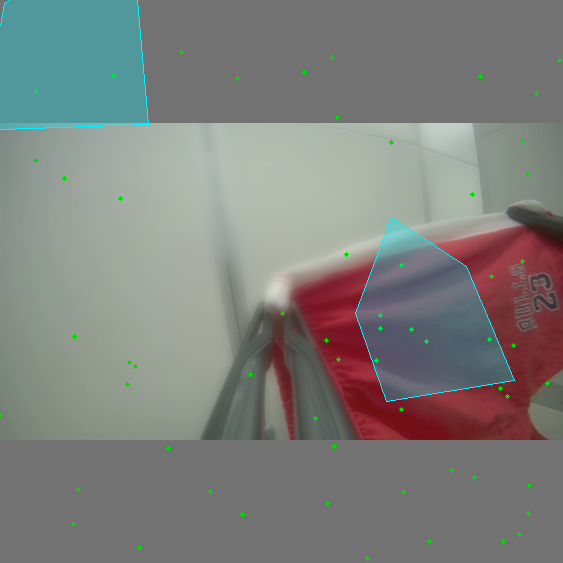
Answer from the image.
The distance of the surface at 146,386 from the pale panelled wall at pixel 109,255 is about 33.7 cm.
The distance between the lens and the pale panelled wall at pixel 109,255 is 50.0 cm.
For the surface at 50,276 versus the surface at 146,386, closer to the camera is the surface at 50,276.
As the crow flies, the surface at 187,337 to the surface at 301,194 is 58.1 cm.
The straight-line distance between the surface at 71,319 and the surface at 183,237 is 31.6 cm.
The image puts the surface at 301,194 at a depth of 73.7 cm.
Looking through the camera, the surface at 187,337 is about 58.8 cm away.
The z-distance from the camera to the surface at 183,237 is 57.7 cm.
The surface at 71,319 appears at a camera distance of 46.7 cm.
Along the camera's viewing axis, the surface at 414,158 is 101.7 cm out.
